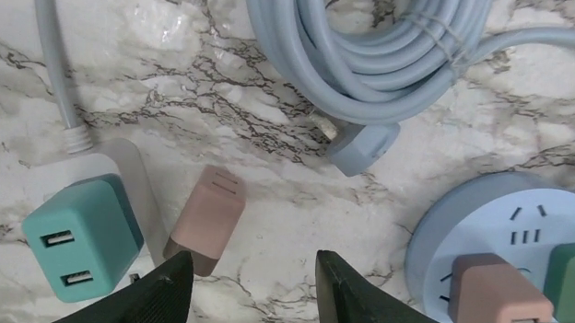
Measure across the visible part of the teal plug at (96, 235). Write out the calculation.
Actual size: about 4.6 cm
Endpoints: (38, 261), (135, 219)
Size in the image = sqrt((135 - 38)^2 + (261 - 219)^2) = 106 px
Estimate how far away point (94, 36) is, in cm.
19.6
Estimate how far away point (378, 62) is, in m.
0.167
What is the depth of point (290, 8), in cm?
13.5
